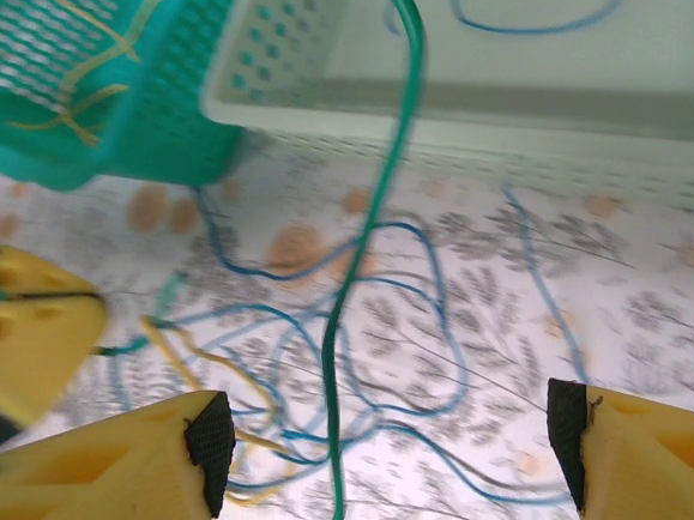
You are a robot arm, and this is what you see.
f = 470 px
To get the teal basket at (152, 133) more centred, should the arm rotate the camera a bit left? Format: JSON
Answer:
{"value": "yes"}
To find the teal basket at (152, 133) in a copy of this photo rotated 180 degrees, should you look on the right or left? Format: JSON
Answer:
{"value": "right"}
